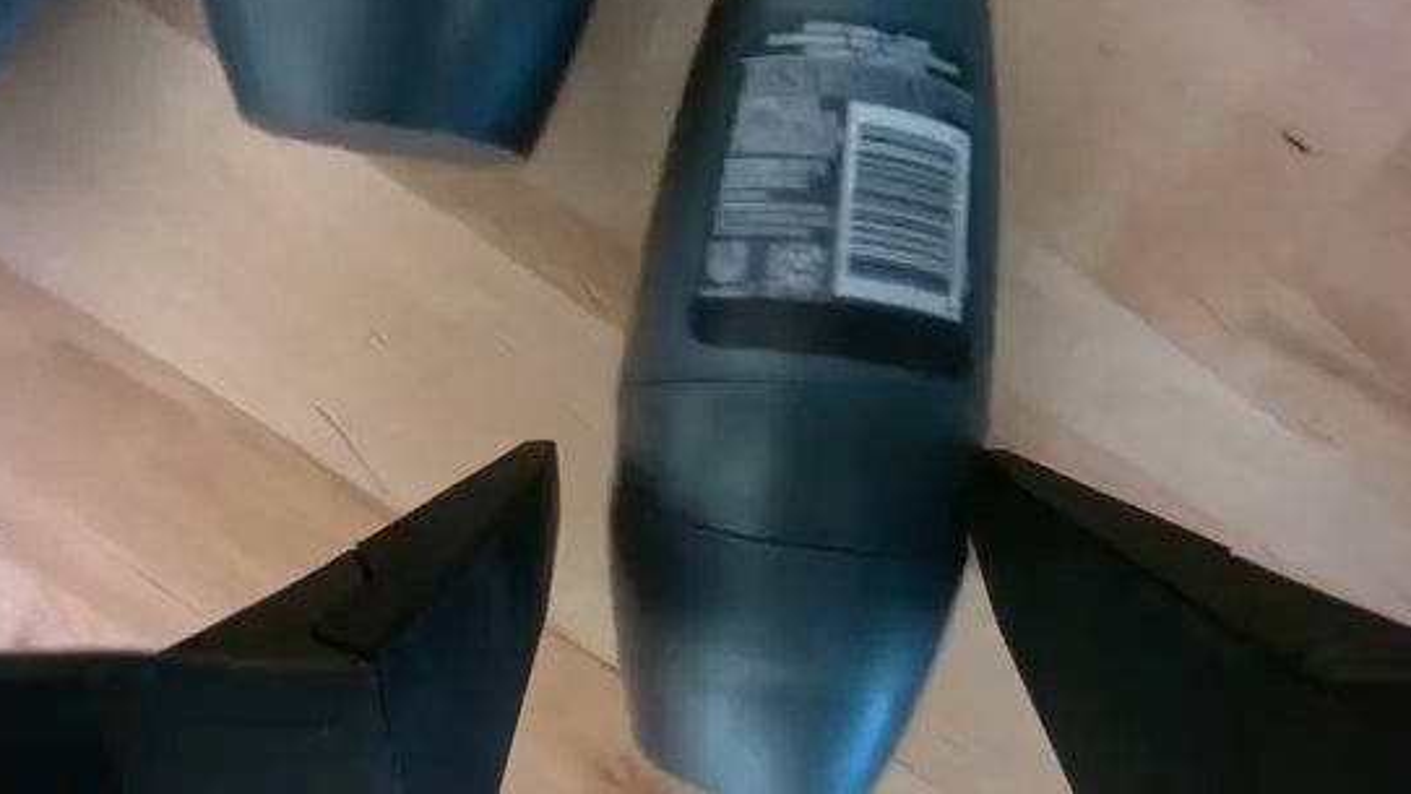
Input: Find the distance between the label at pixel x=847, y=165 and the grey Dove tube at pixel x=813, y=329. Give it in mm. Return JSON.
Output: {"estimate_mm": 19}
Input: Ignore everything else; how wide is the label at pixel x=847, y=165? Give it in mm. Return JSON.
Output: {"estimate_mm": 28}
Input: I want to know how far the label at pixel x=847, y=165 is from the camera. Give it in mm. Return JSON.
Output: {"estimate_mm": 92}
